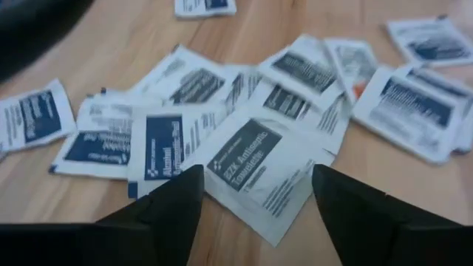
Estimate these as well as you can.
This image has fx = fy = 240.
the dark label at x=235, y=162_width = 2.0 centimeters
